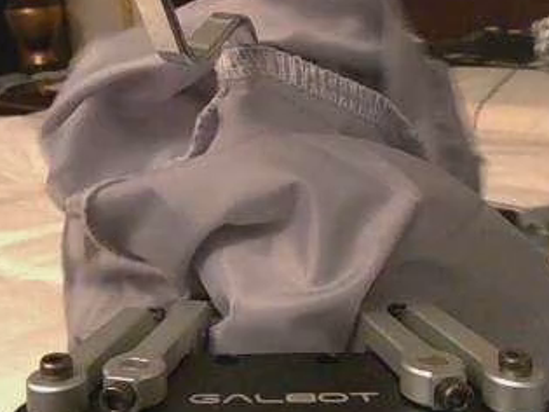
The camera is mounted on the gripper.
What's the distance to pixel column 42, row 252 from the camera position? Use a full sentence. Along the camera's viewing axis, pixel column 42, row 252 is 43.3 inches out.
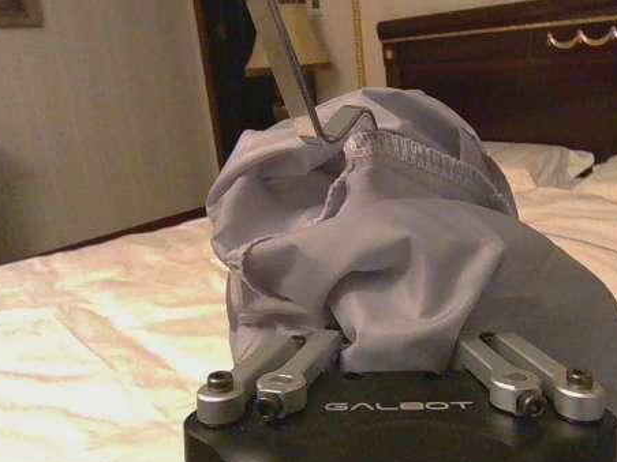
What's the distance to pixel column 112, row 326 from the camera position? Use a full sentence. Along the camera's viewing axis, pixel column 112, row 326 is 42.9 inches out.
